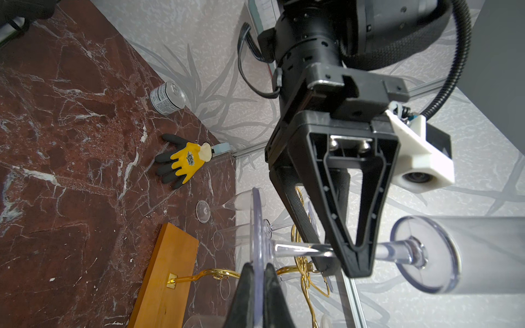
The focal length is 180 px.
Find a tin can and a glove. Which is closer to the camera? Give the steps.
Tin can: at (166, 96), depth ≈ 49.8 cm
Glove: at (188, 157), depth ≈ 56.0 cm
Depths: 49.8 < 56.0
Answer: tin can
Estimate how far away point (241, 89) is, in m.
0.70
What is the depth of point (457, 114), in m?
0.65
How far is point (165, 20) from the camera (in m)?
0.52
